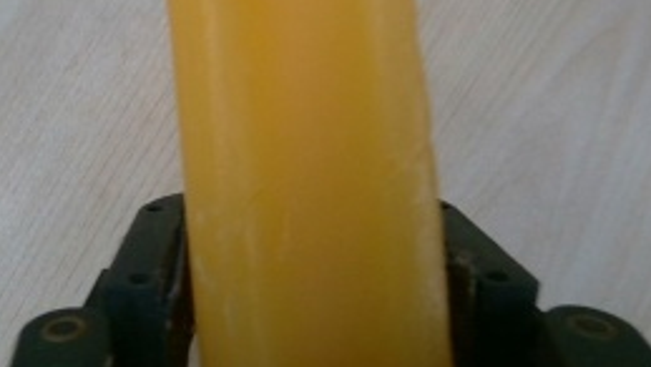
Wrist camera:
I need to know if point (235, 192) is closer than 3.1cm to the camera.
No.
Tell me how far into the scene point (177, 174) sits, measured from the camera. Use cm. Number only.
12.7
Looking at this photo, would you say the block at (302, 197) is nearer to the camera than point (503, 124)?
Yes.
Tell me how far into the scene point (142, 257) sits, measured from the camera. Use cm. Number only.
7.8
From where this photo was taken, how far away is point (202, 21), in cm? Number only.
6.4
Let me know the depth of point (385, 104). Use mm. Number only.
65
